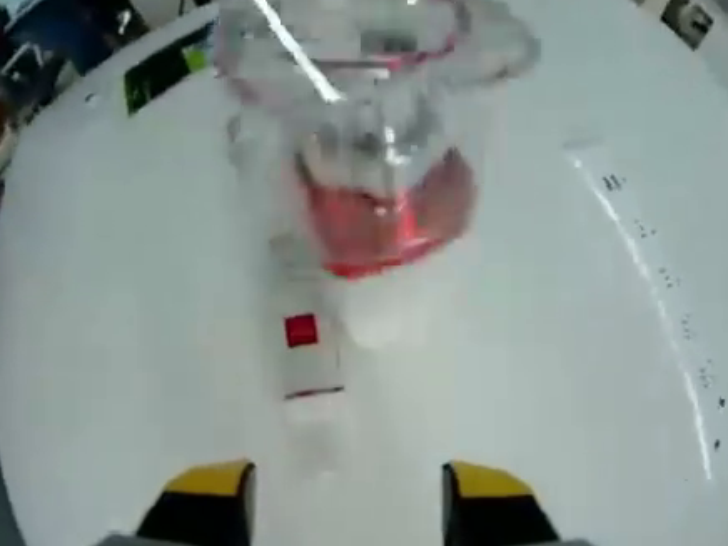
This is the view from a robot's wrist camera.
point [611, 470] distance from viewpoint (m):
0.146
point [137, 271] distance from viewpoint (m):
0.208
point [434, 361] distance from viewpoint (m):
0.177
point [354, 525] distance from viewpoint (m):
0.147
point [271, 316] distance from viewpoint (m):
0.191
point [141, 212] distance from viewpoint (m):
0.225
